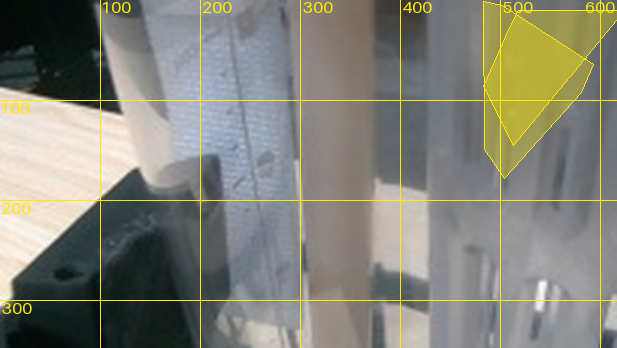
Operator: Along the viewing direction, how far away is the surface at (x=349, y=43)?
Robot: 5.6 cm
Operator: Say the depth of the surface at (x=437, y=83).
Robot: 5.6 cm
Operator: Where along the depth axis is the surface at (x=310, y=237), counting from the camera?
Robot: 6.8 cm
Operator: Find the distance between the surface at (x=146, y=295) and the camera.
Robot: 7.7 cm
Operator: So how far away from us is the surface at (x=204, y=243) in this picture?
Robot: 7.4 cm
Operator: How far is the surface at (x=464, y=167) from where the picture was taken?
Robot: 5.9 cm
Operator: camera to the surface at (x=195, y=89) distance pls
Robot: 6.4 cm
